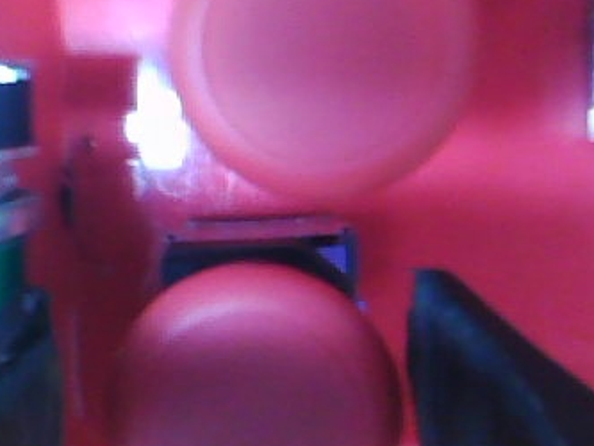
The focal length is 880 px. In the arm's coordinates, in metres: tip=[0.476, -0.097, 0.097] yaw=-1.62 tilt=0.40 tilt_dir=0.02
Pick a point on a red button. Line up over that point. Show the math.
Red button: at (255, 425)
Going straight down, the gripper lands at: (246, 350)
Offset right in the image ~ 0.001 m
Offset up in the image ~ -0.007 m
Image right, in the arm's axes = (cos(yaw), sin(yaw)) = (cos(-1.62), sin(-1.62)) = (-0.049, -0.999)
Image up, in the arm's axes = (-sin(yaw), cos(yaw)) = (0.999, -0.049)
Move = offset right * image right + offset up * image up = 0.001 * (-0.049, -0.999) + (-0.007) * (0.999, -0.049) = (-0.007, -0.001) m
New position = tip + move = (0.476, -0.097) + (-0.007, -0.001) = (0.469, -0.098) m
Distance to move = sqrt((-0.007)**2 + (-0.001)**2) = 0.007 m
Already lined up (within 0.02 m)? 0.007 < 0.02, so yes
